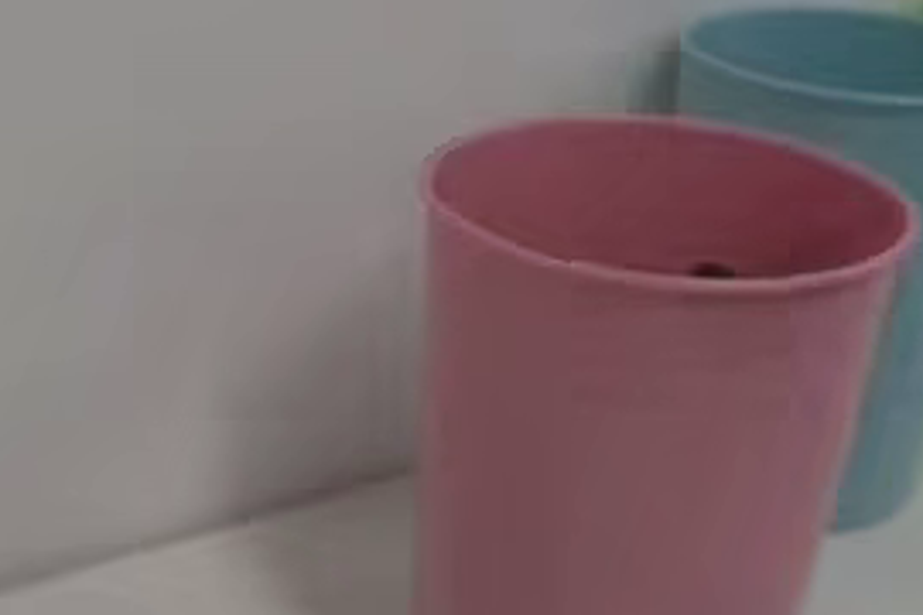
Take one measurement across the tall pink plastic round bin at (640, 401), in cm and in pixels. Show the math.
Real size ~ 14.3 cm
Opposite edges: (422, 457), (839, 467)
Size in pixels = sqrt((839 - 422)**2 + (467 - 457)**2) = 417 px
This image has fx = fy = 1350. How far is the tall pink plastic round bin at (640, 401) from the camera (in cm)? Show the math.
Distance = focal length * real size / size in pixels = 1350 * 14.3 / 417 = 46.3 cm
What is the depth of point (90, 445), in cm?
62.0
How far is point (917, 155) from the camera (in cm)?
57.1
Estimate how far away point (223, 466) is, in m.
0.66
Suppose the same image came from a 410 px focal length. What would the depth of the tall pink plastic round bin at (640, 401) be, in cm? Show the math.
Distance = focal length * real size / size in pixels = 410 * 14.3 / 417 = 14.1 cm
